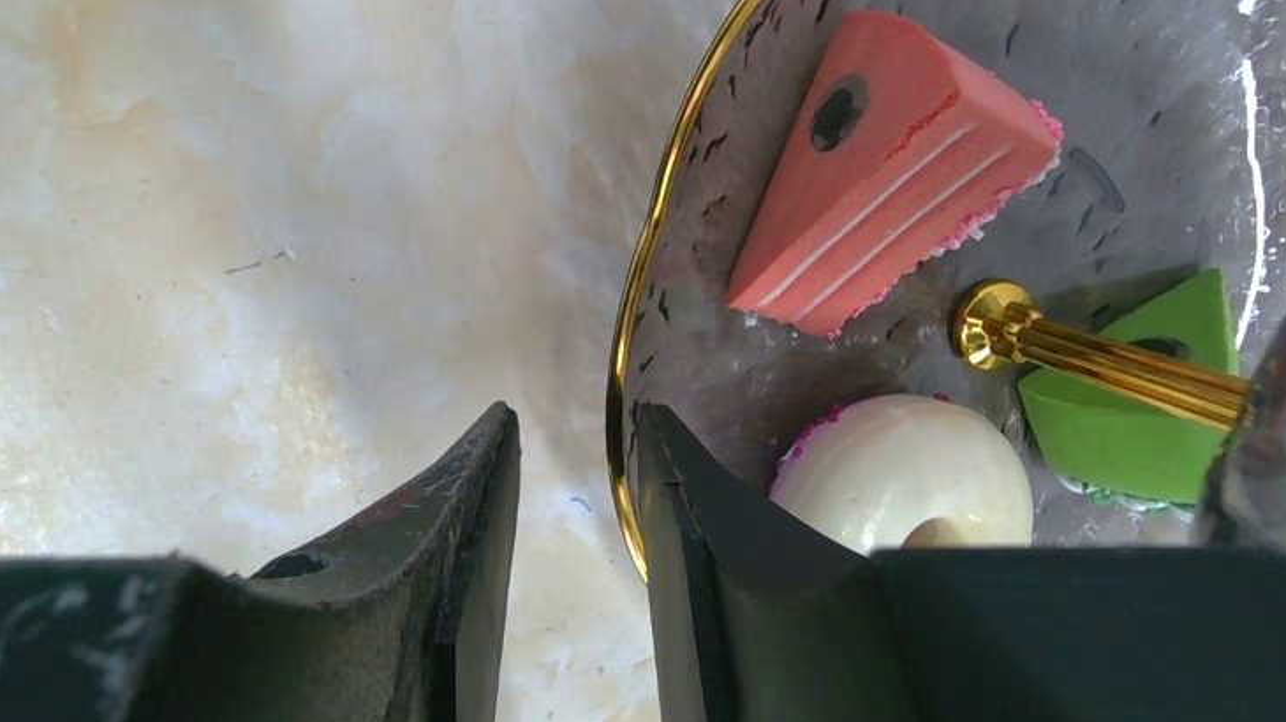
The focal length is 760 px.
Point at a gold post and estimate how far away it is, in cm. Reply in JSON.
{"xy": [1089, 349], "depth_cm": 17.9}
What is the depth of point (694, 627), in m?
0.077
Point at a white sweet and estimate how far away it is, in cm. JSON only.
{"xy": [913, 474], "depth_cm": 17.5}
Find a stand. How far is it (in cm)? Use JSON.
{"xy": [652, 236], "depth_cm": 17.6}
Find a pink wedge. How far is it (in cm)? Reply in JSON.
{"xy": [886, 175], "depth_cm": 15.4}
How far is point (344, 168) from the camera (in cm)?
16.0
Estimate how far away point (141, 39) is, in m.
0.145
